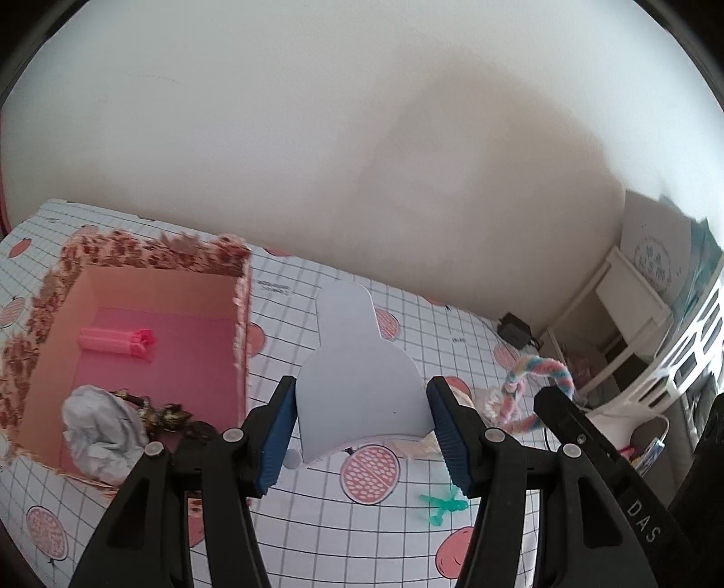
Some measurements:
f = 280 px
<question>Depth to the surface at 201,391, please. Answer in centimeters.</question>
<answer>24.8 cm</answer>
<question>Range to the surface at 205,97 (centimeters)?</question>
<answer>31.0 cm</answer>
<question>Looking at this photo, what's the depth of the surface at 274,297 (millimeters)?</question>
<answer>382 mm</answer>
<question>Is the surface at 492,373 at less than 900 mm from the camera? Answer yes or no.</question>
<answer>yes</answer>
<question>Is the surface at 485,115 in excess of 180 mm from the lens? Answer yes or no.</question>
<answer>yes</answer>
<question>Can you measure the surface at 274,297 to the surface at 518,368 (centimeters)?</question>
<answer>32.4 cm</answer>
